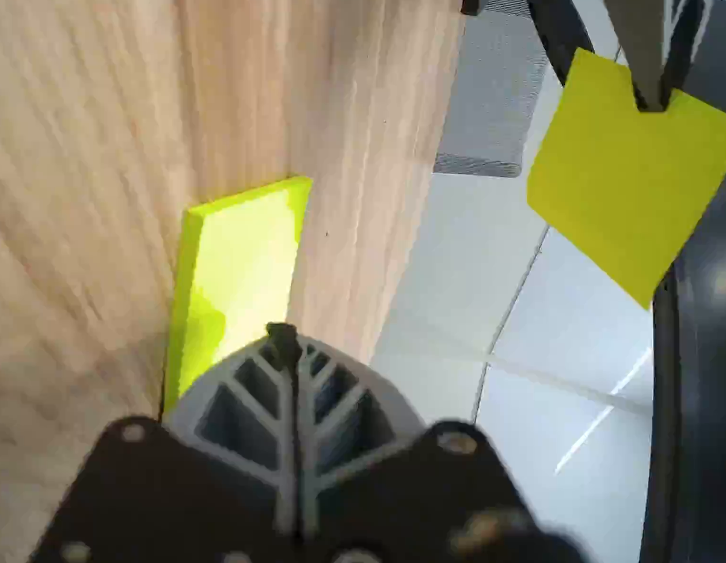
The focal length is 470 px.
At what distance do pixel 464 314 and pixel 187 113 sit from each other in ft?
9.216

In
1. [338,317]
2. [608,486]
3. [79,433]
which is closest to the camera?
[79,433]

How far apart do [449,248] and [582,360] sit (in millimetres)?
1028

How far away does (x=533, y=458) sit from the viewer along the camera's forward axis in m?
2.605

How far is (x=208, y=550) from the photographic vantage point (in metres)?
0.055

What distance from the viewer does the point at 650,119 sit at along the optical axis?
157 mm

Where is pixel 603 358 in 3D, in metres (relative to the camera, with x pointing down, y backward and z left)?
(0.448, -2.719, -1.366)

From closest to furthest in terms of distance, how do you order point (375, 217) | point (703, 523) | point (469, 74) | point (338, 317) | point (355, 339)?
1. point (703, 523)
2. point (338, 317)
3. point (375, 217)
4. point (355, 339)
5. point (469, 74)

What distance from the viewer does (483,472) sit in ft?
0.228

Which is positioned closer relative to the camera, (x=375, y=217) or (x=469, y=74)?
(x=375, y=217)

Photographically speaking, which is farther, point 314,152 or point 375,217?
point 375,217

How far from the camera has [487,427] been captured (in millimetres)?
2679

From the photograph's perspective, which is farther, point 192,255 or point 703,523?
point 703,523

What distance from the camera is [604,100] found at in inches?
6.78

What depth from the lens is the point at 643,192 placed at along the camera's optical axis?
6.51 inches

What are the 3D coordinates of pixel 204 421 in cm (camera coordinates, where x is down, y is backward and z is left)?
(2.5, -7.9, 2.7)

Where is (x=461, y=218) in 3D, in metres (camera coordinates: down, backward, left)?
(-0.322, -2.464, -0.525)

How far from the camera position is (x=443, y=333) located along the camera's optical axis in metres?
2.955

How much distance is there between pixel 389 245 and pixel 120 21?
46.4 cm

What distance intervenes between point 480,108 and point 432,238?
145.2 centimetres

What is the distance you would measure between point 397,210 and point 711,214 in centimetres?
27.7

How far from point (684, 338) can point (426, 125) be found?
360 millimetres

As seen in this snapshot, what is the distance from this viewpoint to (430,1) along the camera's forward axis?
32.9 cm
